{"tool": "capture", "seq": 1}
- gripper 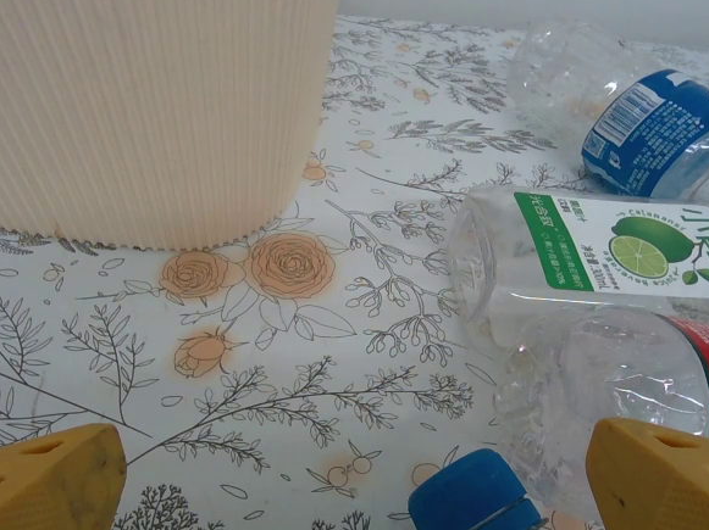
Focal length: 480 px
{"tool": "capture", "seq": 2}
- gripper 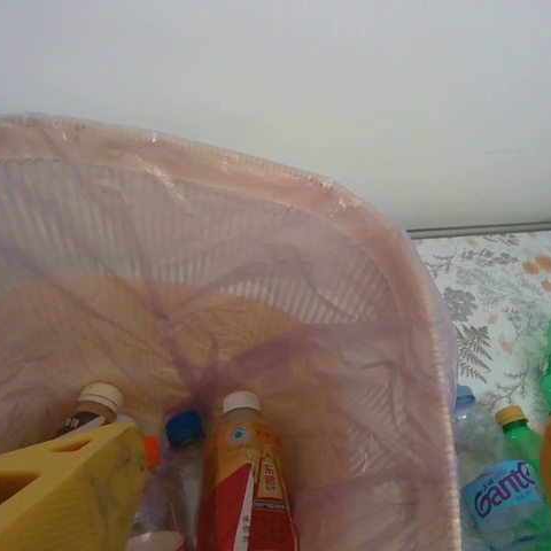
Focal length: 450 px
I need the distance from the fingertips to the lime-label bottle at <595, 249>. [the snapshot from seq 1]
Roughly 138 millimeters.
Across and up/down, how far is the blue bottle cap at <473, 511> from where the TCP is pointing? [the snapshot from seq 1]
30 millimeters to the right, 34 millimeters down.
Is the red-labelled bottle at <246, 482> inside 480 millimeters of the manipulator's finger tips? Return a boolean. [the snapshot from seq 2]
True
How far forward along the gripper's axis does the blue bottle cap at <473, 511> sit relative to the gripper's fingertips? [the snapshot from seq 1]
Roughly 12 millimeters.
